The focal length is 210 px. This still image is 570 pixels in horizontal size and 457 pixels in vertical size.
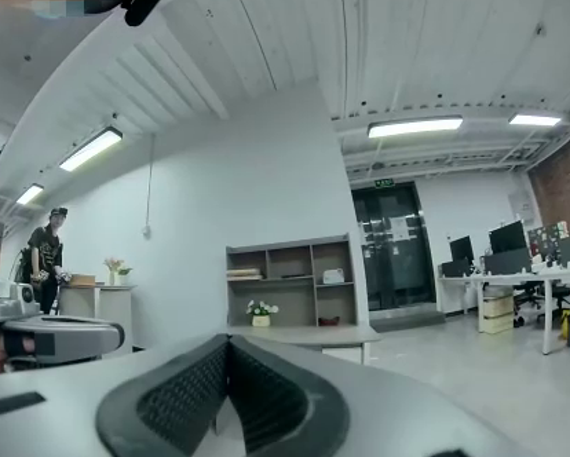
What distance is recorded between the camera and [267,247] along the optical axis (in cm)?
152.7

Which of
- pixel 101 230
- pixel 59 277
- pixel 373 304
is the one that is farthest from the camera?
pixel 373 304

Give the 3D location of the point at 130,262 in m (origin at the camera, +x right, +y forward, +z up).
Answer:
(-1.665, 1.826, -0.366)

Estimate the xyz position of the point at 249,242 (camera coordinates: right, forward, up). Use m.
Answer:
(-0.281, 1.664, -0.117)

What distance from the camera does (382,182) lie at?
376.5 cm

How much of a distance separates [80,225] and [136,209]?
4.406 feet

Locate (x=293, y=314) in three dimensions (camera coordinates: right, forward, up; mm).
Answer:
(83, 1475, -627)

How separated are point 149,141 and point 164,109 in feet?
1.75

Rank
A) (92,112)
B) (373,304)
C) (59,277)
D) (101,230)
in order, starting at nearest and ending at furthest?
(59,277), (92,112), (101,230), (373,304)

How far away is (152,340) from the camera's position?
5.201ft

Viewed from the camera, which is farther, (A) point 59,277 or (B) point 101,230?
(B) point 101,230

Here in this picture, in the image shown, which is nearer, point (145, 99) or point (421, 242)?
point (145, 99)

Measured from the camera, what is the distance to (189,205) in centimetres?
184.5

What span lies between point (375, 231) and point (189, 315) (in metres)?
3.85

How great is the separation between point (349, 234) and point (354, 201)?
328.6cm

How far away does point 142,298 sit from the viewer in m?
1.71

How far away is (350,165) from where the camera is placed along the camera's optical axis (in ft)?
12.17

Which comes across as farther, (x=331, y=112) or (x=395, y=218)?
(x=395, y=218)

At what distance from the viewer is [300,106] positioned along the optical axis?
1.89 metres

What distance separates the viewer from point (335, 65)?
6.037 ft

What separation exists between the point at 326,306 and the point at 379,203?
3.55 m

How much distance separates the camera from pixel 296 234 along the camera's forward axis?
162.3 centimetres

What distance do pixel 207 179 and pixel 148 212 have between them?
2.606ft
